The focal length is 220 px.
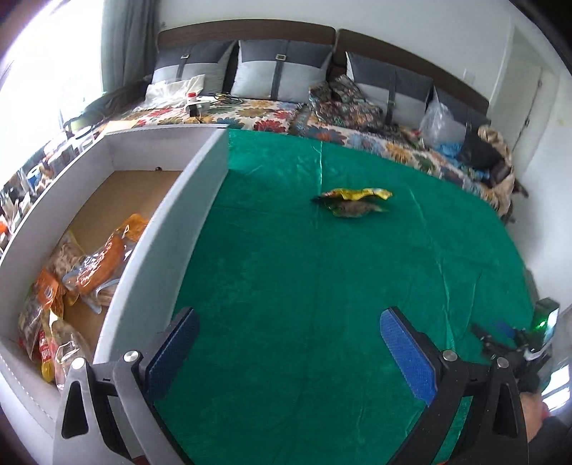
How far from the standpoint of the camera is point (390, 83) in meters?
0.928

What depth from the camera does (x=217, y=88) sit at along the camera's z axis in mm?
1043

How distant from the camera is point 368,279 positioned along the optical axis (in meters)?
0.305

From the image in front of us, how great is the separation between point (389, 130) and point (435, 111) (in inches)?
18.24

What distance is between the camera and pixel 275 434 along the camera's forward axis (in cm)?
16.6

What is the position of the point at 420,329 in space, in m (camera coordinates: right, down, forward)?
(0.191, 0.121, 0.258)

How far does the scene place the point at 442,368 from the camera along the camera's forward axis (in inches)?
2.29

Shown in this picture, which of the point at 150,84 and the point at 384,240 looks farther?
the point at 150,84

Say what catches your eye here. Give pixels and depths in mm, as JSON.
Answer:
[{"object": "flowered bedspread", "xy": [272, 116], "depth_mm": 863}, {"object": "large white box", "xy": [200, 200], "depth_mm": 303}, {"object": "green cloth", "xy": [304, 272], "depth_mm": 300}]

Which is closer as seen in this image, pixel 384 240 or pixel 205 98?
pixel 384 240

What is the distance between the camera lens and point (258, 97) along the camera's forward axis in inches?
41.32

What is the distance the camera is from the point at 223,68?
3.288 feet

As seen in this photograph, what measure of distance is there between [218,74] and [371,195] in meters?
1.270

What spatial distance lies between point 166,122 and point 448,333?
1214mm

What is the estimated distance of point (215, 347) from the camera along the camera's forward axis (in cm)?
22.0

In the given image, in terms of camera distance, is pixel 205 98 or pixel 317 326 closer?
pixel 317 326

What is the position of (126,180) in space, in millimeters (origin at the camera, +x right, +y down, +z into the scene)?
(-368, -149, 384)

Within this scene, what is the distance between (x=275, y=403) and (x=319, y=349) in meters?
0.081
